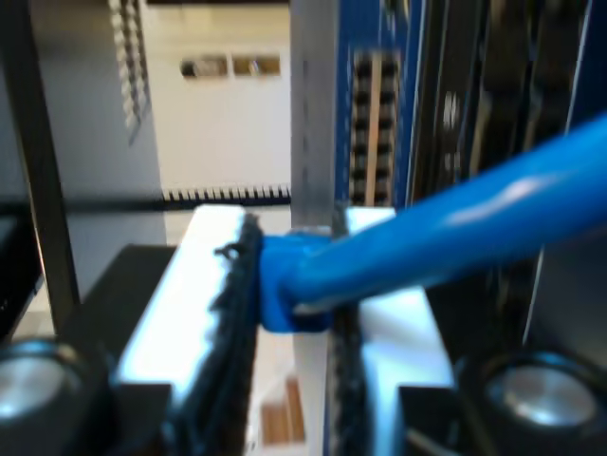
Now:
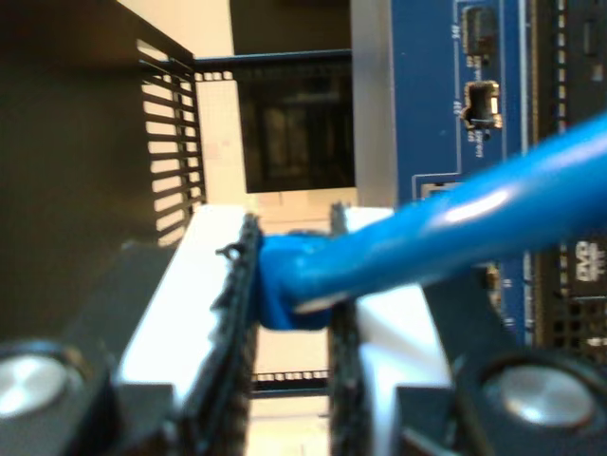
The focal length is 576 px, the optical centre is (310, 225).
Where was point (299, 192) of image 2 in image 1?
[203, 14]
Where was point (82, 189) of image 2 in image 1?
[78, 45]
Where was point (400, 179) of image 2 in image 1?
[340, 56]
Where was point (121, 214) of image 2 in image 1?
[99, 62]
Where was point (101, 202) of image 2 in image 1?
[88, 55]
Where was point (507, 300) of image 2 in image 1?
[403, 138]
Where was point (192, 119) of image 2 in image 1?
out of view
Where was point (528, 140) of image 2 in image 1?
[424, 34]
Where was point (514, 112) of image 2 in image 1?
[417, 13]
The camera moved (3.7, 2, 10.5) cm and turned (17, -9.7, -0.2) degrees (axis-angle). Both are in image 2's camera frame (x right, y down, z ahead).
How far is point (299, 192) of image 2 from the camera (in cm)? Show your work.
Same point in image 1: (203, 14)
Lens distortion: small
With the camera's turn undone = (203, 14) rotated by (-17, 9.7, 0.2) degrees = (306, 196)
Parallax in x = 306 − 299 = 7 px, too small to triangulate
Depth ≈ 248.4 cm
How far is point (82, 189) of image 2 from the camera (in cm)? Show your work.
Same point in image 1: (78, 45)
Lens distortion: small
With the camera's turn undone = (78, 45) rotated by (-17, 9.7, 0.2) degrees = (193, 226)
Parallax in x = 193 − 82 = 111 px
Pixels from centre = 193 − 310 = -117 px
Depth = (focal length × move right − pixels from centre × move ahead) ÷ parallax = (576 × 3.7 − (-117) × 10.5) ÷ 111 = (2131.2 − (-1228.5)) ÷ 111 = 3359.7 ÷ 111 = 30.3 cm
